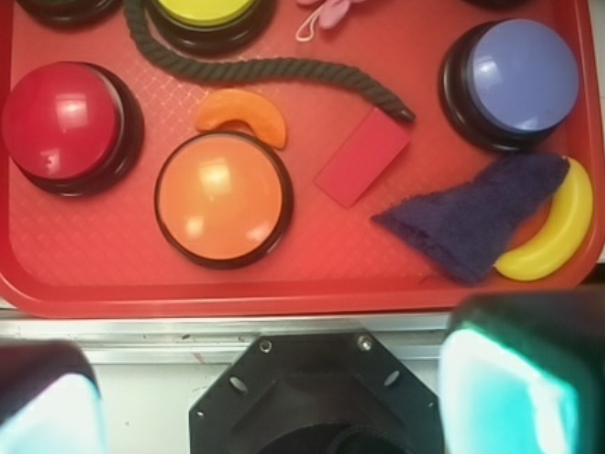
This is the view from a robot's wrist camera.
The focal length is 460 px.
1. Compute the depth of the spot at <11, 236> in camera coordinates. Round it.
29 cm
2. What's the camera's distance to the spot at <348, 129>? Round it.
30 cm
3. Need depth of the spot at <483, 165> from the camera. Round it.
31 cm
